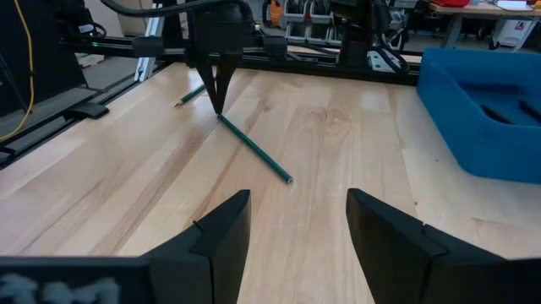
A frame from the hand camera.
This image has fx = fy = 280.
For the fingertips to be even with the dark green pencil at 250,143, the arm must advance 0.210 m.
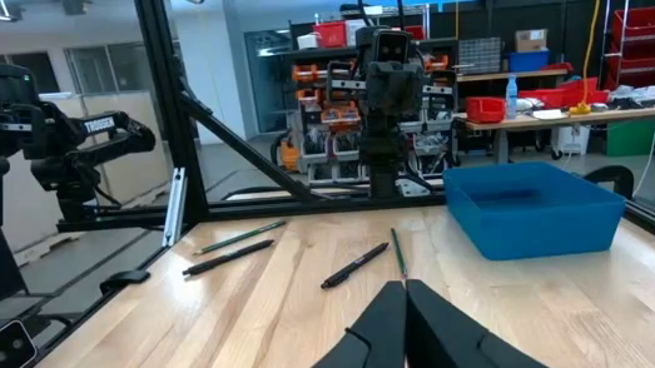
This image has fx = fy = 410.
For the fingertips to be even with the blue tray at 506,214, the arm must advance 0.371 m.
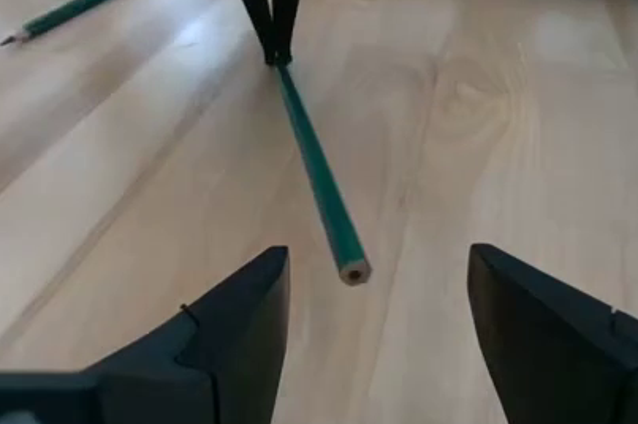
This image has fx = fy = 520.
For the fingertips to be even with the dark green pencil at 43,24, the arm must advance 0.189 m.
